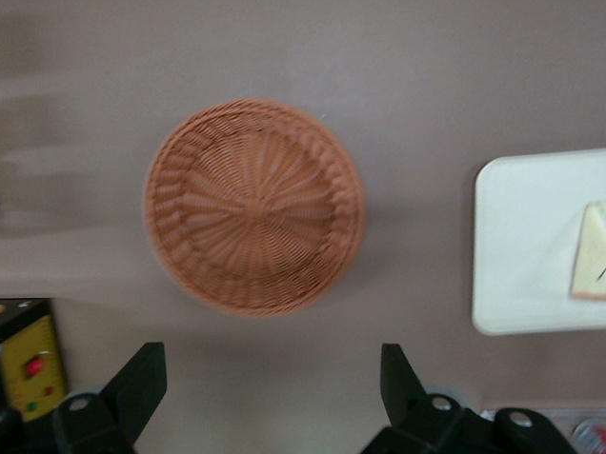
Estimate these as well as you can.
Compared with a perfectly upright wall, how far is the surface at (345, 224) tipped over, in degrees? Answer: 35 degrees
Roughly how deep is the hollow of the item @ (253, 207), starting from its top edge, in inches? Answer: 1.8 inches
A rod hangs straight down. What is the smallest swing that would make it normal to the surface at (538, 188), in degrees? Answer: 0 degrees
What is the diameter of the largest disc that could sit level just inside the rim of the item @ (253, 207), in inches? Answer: 10.8 inches
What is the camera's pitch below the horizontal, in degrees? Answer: 77 degrees
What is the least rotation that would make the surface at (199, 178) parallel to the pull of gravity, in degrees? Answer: 83 degrees
